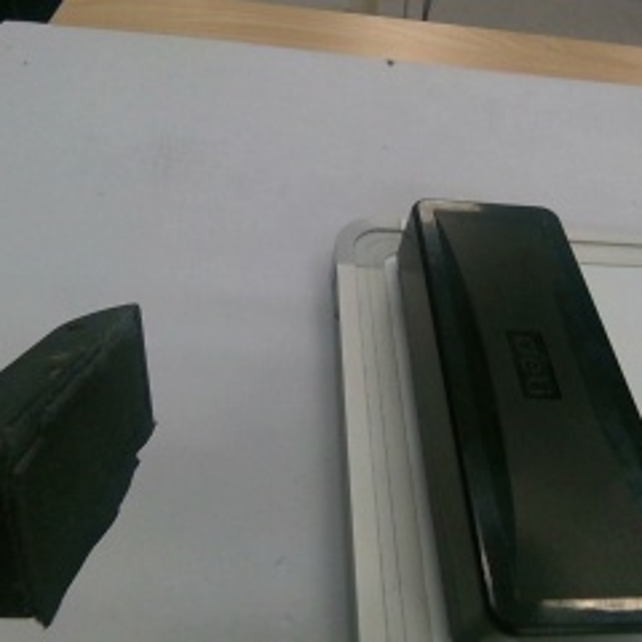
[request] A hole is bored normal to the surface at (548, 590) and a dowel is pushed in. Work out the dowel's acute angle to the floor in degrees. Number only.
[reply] 86
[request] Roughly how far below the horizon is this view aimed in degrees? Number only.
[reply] 51
